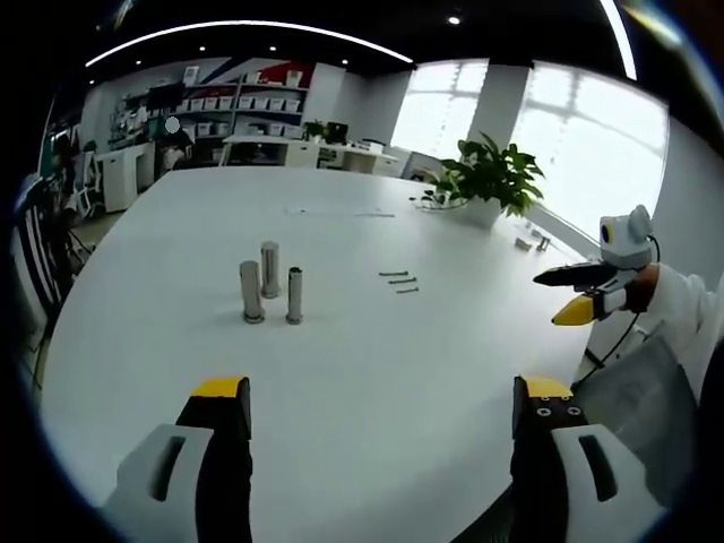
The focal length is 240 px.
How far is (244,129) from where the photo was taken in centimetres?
350.7

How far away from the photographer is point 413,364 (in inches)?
9.35

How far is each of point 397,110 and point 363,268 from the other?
452.9 centimetres

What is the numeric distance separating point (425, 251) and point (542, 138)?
2.508m

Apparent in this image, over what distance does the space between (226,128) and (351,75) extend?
298.2 cm

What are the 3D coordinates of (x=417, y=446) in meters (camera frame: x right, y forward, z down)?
(0.033, 0.161, 0.141)

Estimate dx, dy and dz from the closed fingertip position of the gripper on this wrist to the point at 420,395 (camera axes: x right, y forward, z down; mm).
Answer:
(37, 91, 55)

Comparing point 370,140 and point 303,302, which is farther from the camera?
point 370,140

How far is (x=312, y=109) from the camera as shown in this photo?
406.5 centimetres

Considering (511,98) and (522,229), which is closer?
(522,229)

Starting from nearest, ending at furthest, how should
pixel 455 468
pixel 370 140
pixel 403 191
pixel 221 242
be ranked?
1. pixel 455 468
2. pixel 221 242
3. pixel 403 191
4. pixel 370 140

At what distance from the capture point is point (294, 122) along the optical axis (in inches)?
156.24

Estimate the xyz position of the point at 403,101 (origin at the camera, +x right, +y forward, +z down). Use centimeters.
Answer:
(46.2, 351.3, -321.0)

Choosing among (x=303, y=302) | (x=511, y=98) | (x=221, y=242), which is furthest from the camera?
(x=511, y=98)

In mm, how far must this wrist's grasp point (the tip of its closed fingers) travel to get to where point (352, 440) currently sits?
84

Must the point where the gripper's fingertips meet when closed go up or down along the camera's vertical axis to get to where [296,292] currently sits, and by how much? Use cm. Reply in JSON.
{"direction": "up", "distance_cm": 4.3}

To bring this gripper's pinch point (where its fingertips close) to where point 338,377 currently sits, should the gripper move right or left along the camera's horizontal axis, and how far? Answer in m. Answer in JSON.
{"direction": "left", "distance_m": 0.039}

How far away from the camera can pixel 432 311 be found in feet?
1.059

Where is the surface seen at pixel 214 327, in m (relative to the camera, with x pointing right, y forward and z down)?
(-0.170, 0.203, 0.053)

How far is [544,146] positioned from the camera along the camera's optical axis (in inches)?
69.96

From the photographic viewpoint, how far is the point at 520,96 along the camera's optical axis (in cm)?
176.3

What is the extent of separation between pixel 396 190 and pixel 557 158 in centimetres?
205.7

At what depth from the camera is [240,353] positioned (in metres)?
0.191

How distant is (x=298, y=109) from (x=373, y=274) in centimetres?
516.6

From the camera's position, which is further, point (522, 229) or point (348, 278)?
point (522, 229)

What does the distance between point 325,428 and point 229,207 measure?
0.498 metres

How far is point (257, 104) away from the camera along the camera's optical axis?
131.92 inches
